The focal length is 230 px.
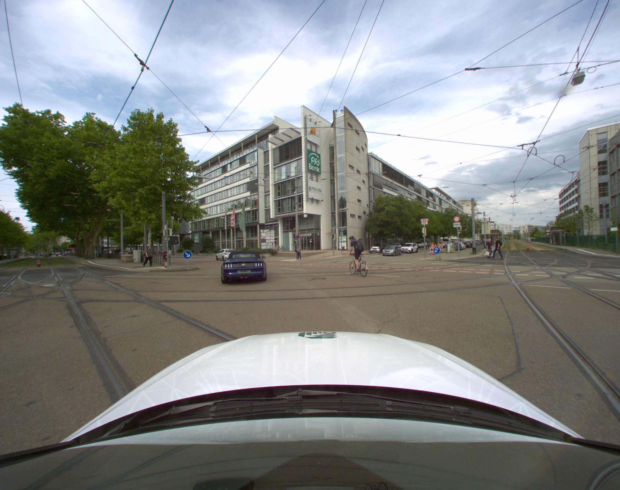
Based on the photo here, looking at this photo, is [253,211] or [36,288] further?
[253,211]

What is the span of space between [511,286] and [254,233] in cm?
5023

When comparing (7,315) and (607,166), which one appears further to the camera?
(607,166)

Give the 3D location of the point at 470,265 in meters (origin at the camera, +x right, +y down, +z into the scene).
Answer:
(9.82, 1.38, 14.57)

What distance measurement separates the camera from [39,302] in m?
7.10

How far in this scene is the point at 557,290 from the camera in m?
6.80

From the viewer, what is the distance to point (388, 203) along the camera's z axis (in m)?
40.5

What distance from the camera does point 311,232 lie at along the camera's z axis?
42.8 m

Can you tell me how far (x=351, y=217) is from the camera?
40912 mm

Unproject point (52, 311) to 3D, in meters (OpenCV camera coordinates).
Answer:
(-6.65, 1.71, 5.89)

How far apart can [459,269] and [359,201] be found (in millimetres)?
38022

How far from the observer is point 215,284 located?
9741mm

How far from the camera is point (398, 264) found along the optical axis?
17.1 meters

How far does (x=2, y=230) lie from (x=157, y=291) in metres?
67.1

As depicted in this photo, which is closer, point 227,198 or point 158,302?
point 158,302

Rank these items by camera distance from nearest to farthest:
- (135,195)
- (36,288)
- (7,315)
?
1. (7,315)
2. (36,288)
3. (135,195)

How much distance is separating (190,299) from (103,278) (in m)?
10.5

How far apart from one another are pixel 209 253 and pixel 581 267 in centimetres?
4971

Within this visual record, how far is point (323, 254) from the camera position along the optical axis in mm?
35482

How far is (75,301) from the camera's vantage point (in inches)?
284

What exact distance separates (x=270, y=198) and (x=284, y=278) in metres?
36.6

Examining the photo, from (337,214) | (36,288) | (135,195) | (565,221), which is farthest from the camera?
(565,221)

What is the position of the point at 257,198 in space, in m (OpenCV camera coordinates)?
(-12.05, -9.57, 49.63)
